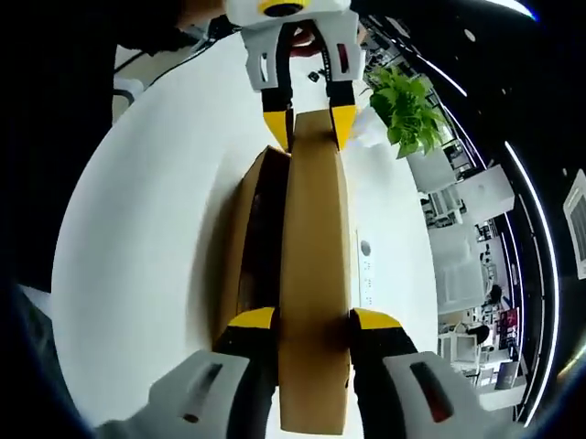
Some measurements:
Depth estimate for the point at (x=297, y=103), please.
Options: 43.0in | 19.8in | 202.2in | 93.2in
19.8in
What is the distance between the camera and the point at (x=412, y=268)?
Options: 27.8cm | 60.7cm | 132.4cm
60.7cm
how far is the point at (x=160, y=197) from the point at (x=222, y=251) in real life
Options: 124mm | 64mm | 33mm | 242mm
124mm
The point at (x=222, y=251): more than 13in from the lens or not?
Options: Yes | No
No
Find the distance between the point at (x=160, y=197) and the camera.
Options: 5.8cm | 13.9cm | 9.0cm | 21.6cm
21.6cm
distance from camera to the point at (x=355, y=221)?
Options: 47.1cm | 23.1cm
47.1cm
